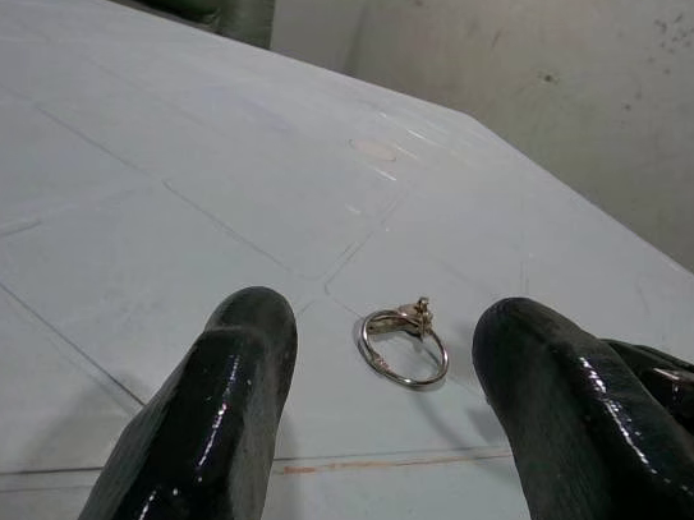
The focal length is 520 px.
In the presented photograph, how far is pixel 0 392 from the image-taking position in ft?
0.47

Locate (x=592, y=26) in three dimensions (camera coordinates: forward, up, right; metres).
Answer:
(0.988, 0.445, 0.467)

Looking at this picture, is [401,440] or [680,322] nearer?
[401,440]

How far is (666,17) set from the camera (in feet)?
2.91

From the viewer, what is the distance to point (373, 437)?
182 millimetres

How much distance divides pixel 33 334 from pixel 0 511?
0.06 m

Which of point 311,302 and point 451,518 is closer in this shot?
point 451,518

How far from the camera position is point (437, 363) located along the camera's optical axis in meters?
0.24

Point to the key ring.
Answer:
[401,344]

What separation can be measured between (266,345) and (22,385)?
10.7 cm

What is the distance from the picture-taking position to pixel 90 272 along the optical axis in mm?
201

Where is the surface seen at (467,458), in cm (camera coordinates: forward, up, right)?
(19.1, -7.4, 4.5)

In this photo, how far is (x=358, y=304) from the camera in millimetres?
254

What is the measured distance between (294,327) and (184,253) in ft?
0.48

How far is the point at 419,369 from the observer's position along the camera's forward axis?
0.745 feet

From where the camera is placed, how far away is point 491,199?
52.5cm

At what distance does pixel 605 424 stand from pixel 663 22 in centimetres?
106.0

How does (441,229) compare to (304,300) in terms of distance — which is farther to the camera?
(441,229)
